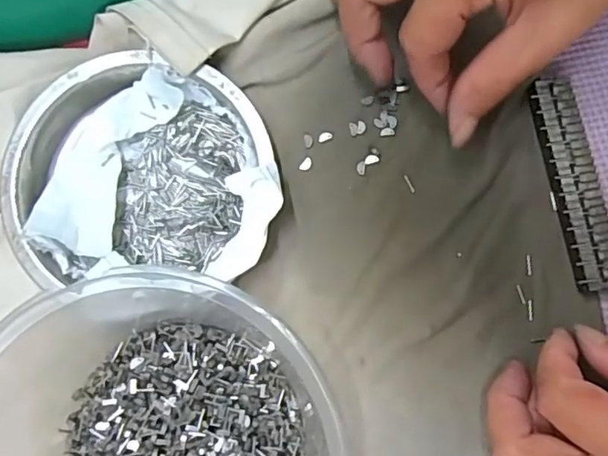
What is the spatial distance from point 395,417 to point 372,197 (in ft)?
0.326

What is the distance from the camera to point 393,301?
24.9 centimetres

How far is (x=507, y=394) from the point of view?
0.713 ft

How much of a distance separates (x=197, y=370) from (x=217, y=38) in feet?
0.499

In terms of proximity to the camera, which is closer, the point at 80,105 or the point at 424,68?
the point at 424,68

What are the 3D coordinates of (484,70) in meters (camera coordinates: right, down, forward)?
(0.072, -0.063, 0.218)

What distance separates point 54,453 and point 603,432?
216mm

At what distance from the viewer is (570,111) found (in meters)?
0.253

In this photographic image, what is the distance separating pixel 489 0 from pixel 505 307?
0.131m

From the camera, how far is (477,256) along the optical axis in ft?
0.831

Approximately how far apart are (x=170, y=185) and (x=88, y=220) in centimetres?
4.2

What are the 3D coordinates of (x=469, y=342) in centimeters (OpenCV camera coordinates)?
(7.4, 5.1, 24.5)

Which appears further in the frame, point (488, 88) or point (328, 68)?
point (328, 68)

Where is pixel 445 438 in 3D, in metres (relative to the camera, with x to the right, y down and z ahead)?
(0.062, 0.092, 0.242)

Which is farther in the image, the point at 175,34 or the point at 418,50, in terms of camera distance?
the point at 175,34

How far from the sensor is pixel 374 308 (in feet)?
0.817

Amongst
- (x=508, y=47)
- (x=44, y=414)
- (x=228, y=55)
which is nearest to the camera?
(x=508, y=47)

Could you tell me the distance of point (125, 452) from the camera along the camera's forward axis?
23.1cm

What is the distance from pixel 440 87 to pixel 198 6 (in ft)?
0.400

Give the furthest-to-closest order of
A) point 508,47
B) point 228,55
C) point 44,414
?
point 228,55
point 44,414
point 508,47

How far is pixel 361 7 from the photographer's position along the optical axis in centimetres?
21.8

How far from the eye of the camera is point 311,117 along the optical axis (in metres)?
0.268

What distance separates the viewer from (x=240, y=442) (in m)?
0.238
